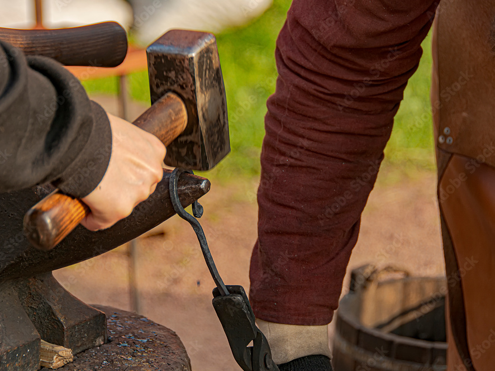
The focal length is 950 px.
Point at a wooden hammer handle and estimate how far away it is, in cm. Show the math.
Position in the image: (75, 209)
Opposite edges: (30, 241), (182, 102)
Size in pixels = √((182 − 30)² + (241 − 102)²) = 206 px
True size ≈ 19.7 cm
Depth = focal length × true size ÷ size in pixels = 950 × 19.7 ÷ 206 = 90.8 cm
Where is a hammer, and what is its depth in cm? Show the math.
Position in the image: (166, 120)
Opposite edges: (38, 247), (218, 55)
Size in pixels = √((218 − 38)² + (247 − 55)²) = 263 px
True size ≈ 29.4 cm
Depth = focal length × true size ÷ size in pixels = 950 × 29.4 ÷ 263 = 106.2 cm
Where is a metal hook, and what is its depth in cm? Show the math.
Position in the image: (196, 228)
Opposite edges: (171, 172), (225, 294)
Size in pixels = √((225 − 171)² + (294 − 172)²) = 133 px
True size ≈ 14.8 cm
Depth = focal length × true size ÷ size in pixels = 950 × 14.8 ÷ 133 = 105.7 cm
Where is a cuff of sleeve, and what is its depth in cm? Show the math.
Position in the image: (89, 158)
Opposite edges: (75, 196), (106, 113)
Size in pixels = √((106 − 75)² + (196 − 113)²) = 89 px
True size ≈ 8.4 cm
Depth = focal length × true size ÷ size in pixels = 950 × 8.4 ÷ 89 = 89.7 cm
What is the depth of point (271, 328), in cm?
117.0
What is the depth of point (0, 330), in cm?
105.8
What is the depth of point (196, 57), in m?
1.050
